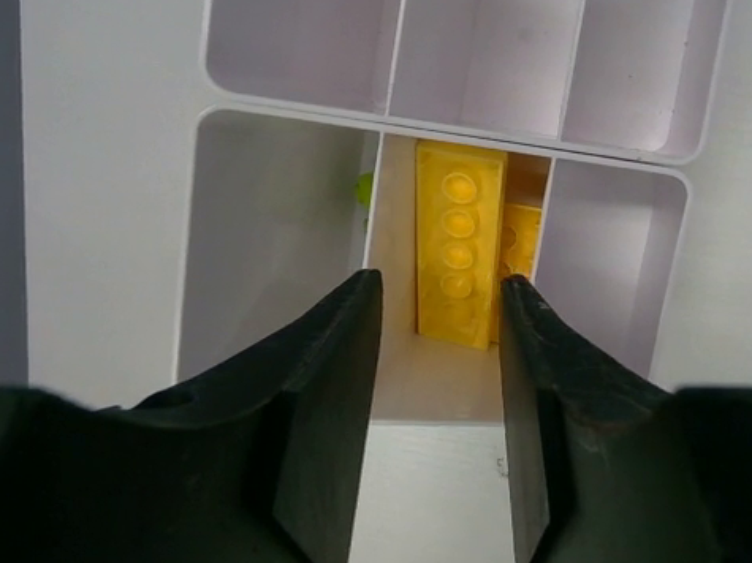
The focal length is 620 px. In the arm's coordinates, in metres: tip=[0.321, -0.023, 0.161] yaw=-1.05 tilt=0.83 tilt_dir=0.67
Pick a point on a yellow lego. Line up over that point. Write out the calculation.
Yellow lego: at (459, 181)
Where the gripper would land: (482, 244)
Gap right in the image ≈ -0.007 m
Gap up in the image ≈ 0.025 m
Image right, in the arm's axes = (cos(yaw), sin(yaw)) = (cos(-1.05), sin(-1.05)) = (0.498, -0.867)
Image up, in the arm's axes = (-sin(yaw), cos(yaw)) = (0.867, 0.498)
Move = gap right * image right + gap up * image up = -0.007 * (0.498, -0.867) + 0.025 * (0.867, 0.498) = (0.018, 0.019) m
Goal = tip + move = (0.321, -0.023) + (0.018, 0.019) = (0.339, -0.004) m
Distance to move = sqrt(0.018^2 + 0.019^2) = 0.026 m
Already lined up (within 0.02 m)? 0.026 >= 0.02, so no
